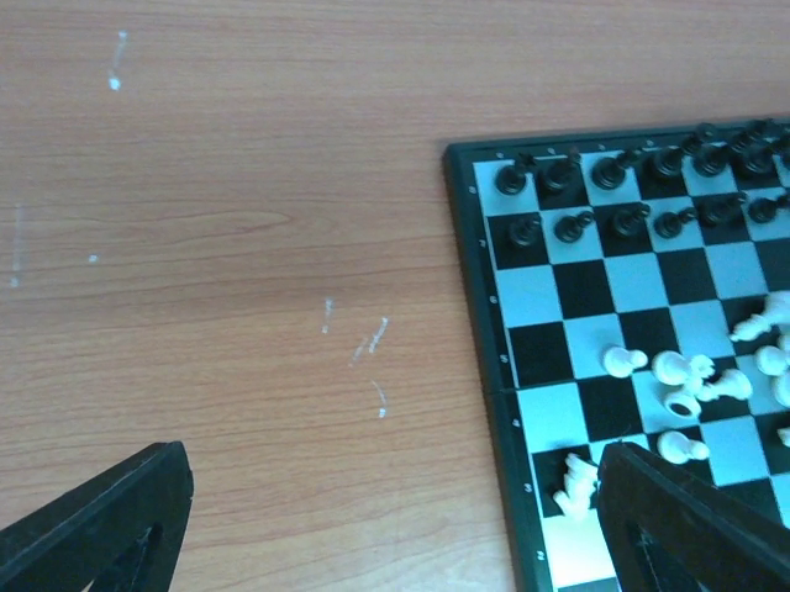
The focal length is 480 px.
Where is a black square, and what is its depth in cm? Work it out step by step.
Position in the image: (541, 354)
Edge pixels: (536, 325), (546, 384)
Apparent span = √((546 − 536)² + (384 − 325)²) = 60 px
Real span ≈ 3.1 cm
Depth = focal length × real span ÷ apparent span = 480 × 3.1 ÷ 60 = 24.8 cm
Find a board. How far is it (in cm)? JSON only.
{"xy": [552, 301], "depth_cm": 26.2}
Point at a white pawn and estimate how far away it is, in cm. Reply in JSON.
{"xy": [675, 447], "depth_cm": 24.2}
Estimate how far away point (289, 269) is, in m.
0.268
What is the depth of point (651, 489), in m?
0.075
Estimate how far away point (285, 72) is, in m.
0.294
